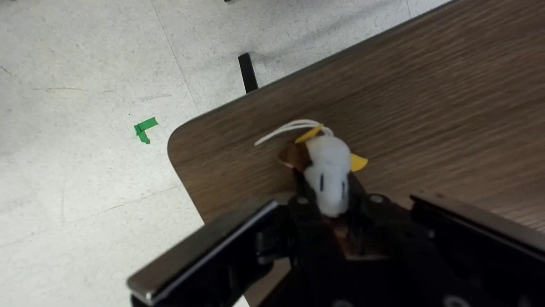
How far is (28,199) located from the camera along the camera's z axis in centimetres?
102.1

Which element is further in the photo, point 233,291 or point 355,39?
point 355,39

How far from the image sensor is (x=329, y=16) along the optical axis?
2.575 ft

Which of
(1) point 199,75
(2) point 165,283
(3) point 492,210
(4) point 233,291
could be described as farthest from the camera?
(1) point 199,75

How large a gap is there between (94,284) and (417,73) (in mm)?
1280

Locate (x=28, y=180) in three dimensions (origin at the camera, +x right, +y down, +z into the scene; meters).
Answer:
(-0.782, 0.083, 1.001)

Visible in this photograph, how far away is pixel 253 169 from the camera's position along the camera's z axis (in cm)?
18.0

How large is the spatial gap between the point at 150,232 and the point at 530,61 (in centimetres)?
107.0

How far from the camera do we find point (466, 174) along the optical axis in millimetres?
171

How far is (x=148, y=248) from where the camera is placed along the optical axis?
1.05m

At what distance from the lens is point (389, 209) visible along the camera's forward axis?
121 mm

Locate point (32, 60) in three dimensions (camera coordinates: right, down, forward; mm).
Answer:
(-682, -266, 889)

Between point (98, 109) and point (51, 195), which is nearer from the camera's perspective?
point (98, 109)

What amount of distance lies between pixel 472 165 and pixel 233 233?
139mm

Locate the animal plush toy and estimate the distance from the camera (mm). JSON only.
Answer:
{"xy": [331, 155], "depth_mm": 154}

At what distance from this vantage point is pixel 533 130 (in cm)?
16.2

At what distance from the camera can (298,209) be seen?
0.396ft

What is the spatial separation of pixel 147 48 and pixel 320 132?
83.0 centimetres
